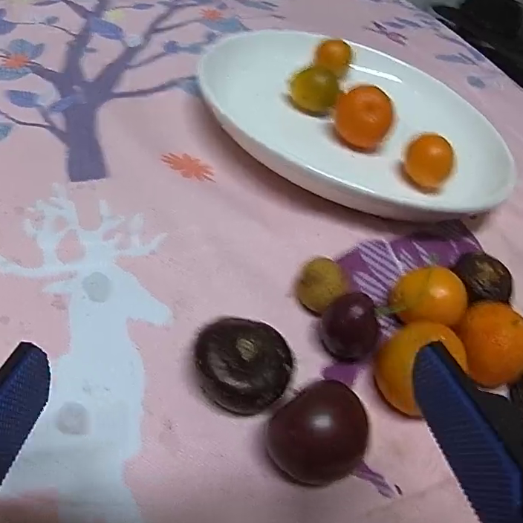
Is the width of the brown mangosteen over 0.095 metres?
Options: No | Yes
No
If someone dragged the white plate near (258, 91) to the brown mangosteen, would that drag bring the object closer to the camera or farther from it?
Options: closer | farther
closer
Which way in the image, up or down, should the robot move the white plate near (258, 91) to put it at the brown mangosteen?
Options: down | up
down
